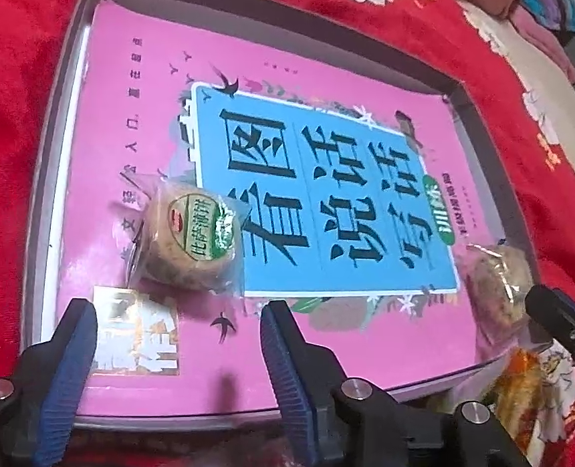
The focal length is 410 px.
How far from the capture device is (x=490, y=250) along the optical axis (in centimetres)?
24.3

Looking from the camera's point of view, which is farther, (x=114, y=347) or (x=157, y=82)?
(x=157, y=82)

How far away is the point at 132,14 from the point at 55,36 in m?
0.050

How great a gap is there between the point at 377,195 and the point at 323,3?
0.183 metres

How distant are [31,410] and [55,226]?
0.289 ft

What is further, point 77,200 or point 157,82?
point 157,82

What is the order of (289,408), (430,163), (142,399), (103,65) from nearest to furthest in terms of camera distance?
(289,408), (142,399), (103,65), (430,163)

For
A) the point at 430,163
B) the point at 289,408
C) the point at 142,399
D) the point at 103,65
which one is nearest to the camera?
the point at 289,408

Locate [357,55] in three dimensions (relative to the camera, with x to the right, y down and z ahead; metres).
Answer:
(0.057, -0.127, 0.281)

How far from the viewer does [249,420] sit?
0.119 metres

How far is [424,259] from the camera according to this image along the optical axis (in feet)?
0.777

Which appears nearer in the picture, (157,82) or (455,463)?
(455,463)

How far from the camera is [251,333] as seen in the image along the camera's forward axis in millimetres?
163

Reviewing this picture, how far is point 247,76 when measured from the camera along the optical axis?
0.226 meters

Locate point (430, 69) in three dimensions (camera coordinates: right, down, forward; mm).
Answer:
(123, -127, 305)

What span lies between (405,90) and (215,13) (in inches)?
6.46

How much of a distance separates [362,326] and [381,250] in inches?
1.80

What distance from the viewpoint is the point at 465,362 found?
224 millimetres

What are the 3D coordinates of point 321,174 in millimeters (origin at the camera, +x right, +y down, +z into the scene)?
(19, -31, 220)

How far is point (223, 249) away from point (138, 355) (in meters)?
0.049

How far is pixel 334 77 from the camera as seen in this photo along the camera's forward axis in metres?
0.270

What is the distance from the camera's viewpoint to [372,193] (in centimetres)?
23.5

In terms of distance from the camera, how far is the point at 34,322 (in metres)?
0.106
